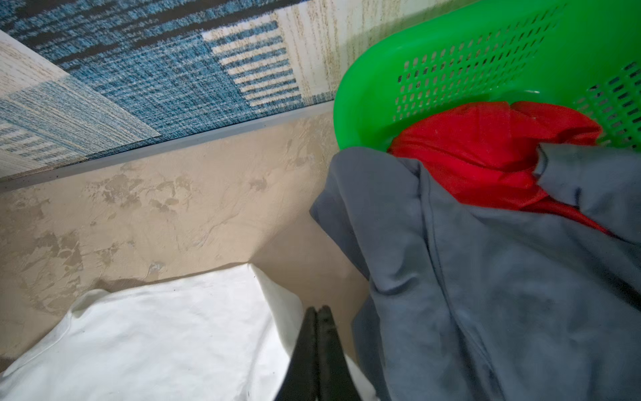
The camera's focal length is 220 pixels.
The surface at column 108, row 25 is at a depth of 0.186 m.
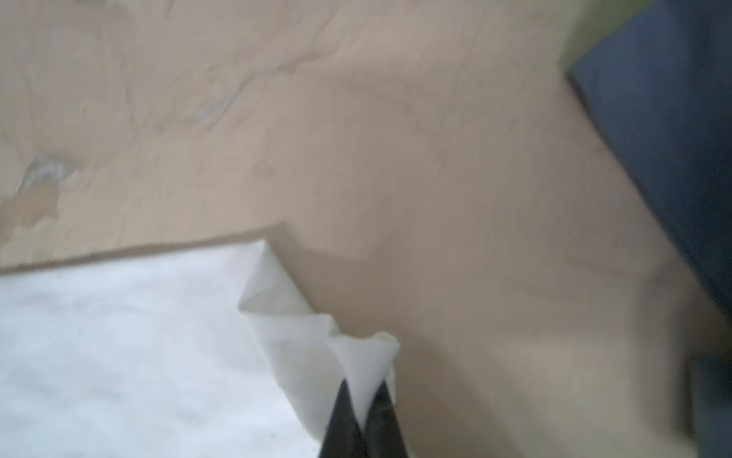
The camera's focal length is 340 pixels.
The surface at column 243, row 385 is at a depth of 0.127 m.
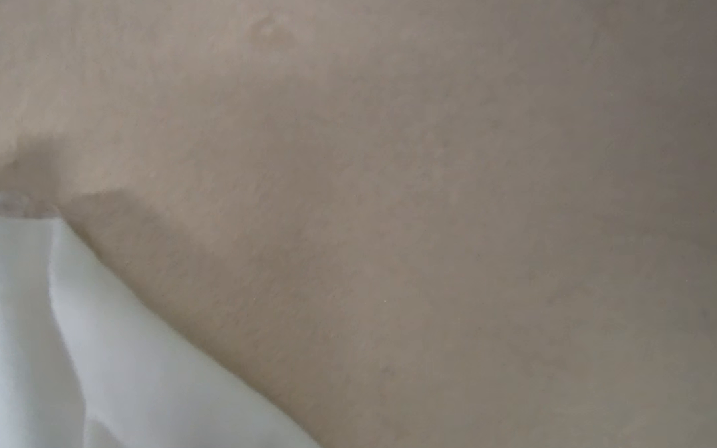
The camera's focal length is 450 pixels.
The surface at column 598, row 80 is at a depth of 0.119 m.
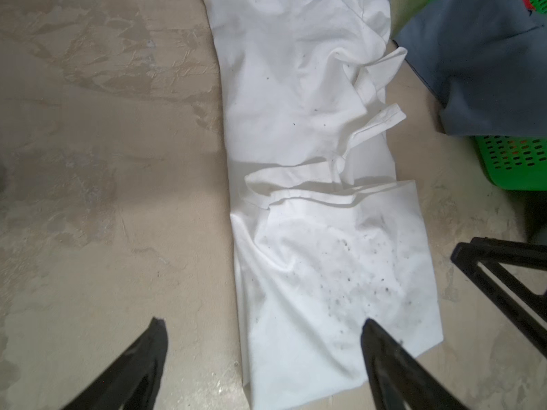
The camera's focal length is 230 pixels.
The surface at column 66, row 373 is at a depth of 0.178 m.
